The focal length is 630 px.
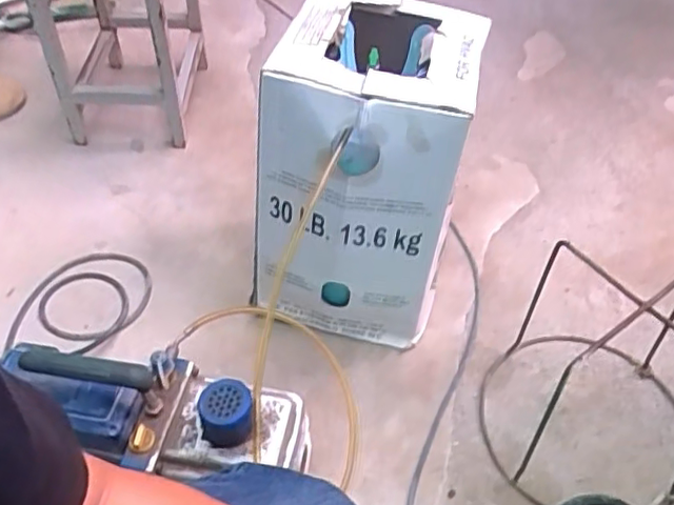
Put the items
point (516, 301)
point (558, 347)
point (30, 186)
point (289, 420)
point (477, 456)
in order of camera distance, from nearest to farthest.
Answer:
point (289, 420), point (477, 456), point (558, 347), point (516, 301), point (30, 186)

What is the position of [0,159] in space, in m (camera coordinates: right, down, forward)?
(-0.615, -0.171, 1.169)

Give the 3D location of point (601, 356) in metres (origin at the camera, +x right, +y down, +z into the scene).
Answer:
(0.387, 0.152, 0.918)

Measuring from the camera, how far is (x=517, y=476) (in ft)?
2.644

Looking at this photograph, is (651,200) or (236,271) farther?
(651,200)

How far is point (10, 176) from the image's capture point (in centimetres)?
115.4

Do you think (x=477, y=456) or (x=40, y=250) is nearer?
(x=477, y=456)

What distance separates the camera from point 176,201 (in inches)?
45.46

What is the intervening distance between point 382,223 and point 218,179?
51.0 cm

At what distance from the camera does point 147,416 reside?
0.674 metres

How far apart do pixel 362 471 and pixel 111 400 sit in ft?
1.069

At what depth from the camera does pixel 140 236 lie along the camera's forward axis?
3.588 feet

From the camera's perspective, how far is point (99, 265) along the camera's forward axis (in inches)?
39.95

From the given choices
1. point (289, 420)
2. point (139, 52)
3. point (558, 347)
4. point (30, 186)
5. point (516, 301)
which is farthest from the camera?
point (139, 52)

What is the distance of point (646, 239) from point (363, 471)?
637mm

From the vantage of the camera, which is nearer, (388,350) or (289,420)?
(289,420)

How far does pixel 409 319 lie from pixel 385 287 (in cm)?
7.2

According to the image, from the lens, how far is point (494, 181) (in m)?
1.233

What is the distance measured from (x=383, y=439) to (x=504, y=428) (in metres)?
0.169

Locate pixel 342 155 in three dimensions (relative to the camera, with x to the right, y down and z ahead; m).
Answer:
(0.007, -0.111, 0.718)

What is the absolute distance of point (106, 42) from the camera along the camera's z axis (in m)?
1.328

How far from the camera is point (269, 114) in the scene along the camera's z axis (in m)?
0.708

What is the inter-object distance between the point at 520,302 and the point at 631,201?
0.299m
